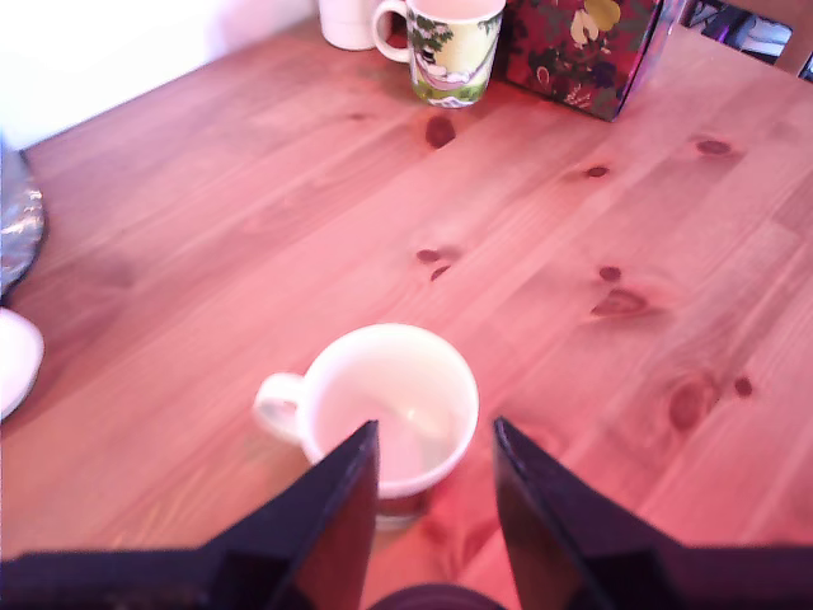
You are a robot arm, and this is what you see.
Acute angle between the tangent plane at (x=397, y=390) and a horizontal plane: 89 deg
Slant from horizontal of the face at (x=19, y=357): 68 deg
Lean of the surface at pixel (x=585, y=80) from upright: 4 deg
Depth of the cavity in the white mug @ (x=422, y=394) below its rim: 7.6 cm
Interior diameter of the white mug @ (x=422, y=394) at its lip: 7.3 cm
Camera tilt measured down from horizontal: 55 deg
